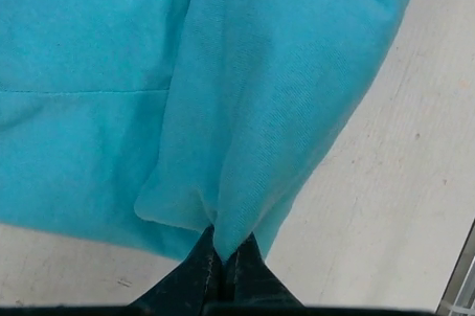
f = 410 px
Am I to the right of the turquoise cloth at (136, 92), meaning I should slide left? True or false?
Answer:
true
